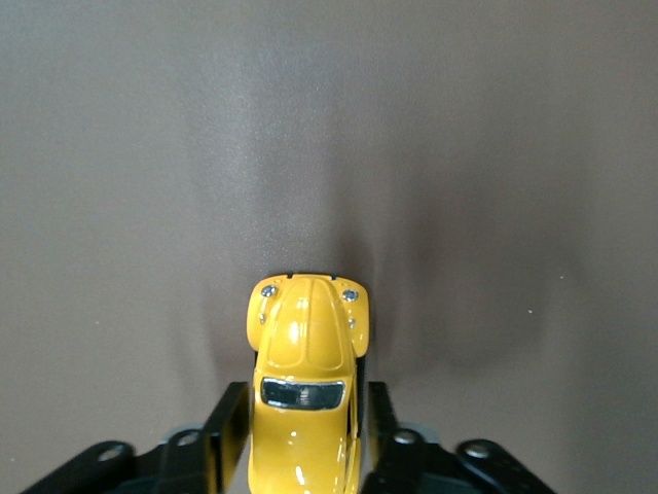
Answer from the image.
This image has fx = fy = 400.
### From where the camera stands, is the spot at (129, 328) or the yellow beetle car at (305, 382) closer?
The nearer one is the yellow beetle car at (305, 382).

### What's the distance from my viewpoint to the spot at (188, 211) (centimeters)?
16.2 cm or so.

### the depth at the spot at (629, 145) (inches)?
Depth: 6.0 in.

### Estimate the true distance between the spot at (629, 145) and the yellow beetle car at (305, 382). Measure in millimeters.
roughly 151 mm

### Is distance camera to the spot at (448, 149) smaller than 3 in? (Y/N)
N

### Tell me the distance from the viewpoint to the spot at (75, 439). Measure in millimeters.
180 mm, roughly.

